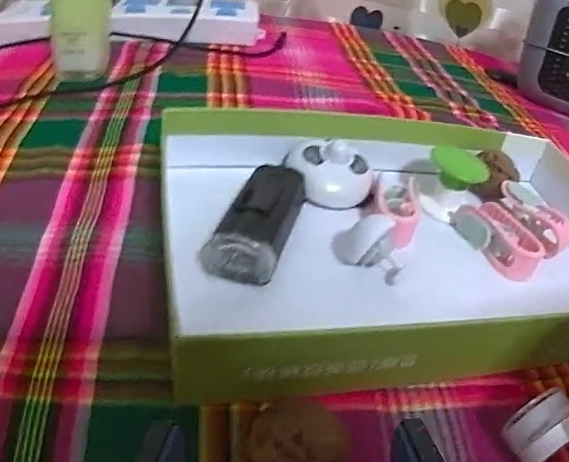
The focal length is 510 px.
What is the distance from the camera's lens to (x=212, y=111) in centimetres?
24.8

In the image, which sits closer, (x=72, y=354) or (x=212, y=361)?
(x=212, y=361)

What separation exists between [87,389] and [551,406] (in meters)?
0.159

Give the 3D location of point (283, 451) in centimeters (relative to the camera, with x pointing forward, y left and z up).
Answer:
(13.2, 0.0, -6.0)

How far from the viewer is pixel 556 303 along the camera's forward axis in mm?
228

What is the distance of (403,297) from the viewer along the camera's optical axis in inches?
8.45

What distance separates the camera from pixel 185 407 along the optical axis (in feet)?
0.521

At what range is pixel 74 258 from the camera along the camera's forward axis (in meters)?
0.205

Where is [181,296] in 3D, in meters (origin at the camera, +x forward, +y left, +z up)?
(0.195, 0.040, -0.025)

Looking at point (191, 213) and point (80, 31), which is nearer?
point (191, 213)

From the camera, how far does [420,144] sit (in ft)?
0.934

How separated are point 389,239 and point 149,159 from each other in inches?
5.32

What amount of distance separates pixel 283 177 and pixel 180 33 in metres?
0.255

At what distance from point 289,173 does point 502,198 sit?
5.26 inches

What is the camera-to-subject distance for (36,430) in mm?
143

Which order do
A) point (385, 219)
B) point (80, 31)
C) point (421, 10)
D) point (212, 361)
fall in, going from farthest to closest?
point (421, 10) > point (80, 31) > point (385, 219) > point (212, 361)

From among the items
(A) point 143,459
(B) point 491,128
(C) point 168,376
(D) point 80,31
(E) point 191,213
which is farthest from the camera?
(B) point 491,128

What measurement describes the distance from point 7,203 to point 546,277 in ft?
0.911

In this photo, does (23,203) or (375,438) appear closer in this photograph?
(375,438)

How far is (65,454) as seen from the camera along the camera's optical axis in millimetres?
138

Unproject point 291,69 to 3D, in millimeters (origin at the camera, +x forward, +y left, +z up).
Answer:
(405, -6, 133)

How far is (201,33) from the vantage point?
42.7cm

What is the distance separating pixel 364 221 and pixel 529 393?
0.327 ft
